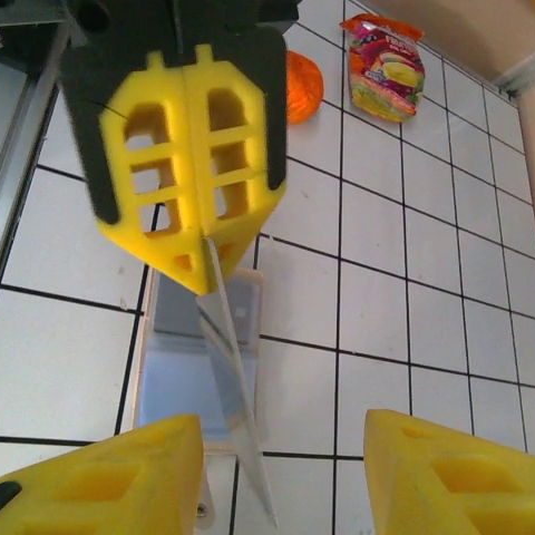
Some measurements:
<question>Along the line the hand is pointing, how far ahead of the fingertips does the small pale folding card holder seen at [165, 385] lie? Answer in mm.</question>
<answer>196 mm</answer>
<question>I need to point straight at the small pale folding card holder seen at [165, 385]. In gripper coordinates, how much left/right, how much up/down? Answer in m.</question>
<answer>0.085 m left; 0.157 m down</answer>
